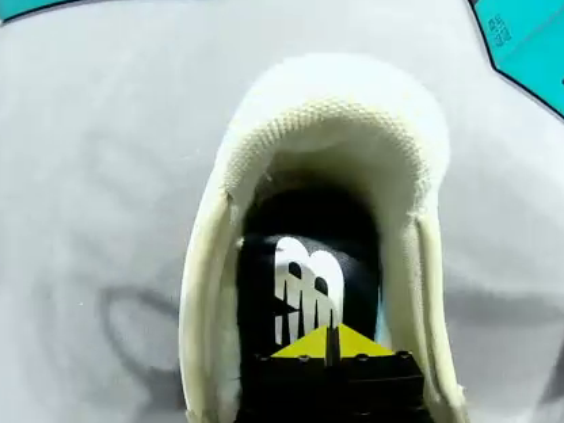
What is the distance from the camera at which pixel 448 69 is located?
205 millimetres

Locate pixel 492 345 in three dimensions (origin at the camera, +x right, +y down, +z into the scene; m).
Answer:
(0.151, 0.099, 0.152)

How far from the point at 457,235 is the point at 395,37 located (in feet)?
0.58

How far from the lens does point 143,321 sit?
0.14 m

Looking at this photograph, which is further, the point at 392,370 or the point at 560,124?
the point at 560,124

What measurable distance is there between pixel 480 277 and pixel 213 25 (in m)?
0.28

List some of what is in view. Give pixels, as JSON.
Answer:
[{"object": "black insole", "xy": [300, 284]}]

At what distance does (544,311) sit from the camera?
0.16 meters

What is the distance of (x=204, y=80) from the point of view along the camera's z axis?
175 mm

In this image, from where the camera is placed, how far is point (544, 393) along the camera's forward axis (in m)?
0.14

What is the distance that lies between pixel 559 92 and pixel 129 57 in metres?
0.44

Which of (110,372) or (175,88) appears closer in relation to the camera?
(110,372)

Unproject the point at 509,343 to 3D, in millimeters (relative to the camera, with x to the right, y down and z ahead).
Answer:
(171, 103, 152)

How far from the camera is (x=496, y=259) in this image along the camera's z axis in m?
0.17

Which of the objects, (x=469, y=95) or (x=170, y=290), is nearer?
(x=170, y=290)

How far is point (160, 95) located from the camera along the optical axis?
17.0 cm

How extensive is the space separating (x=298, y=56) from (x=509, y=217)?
0.679 feet

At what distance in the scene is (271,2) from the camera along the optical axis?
200 millimetres
